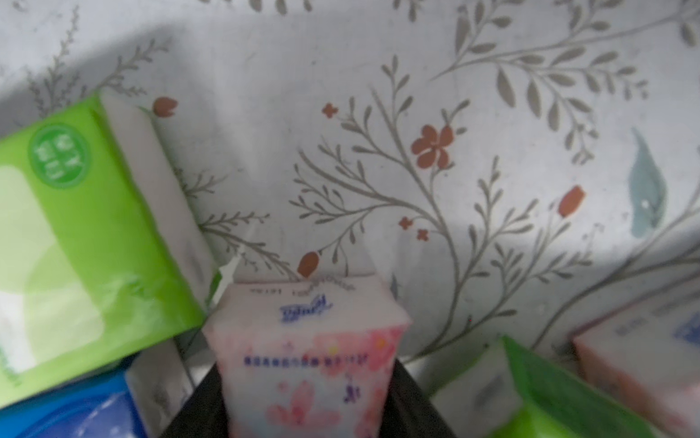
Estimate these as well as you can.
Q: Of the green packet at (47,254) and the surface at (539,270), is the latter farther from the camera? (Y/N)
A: Y
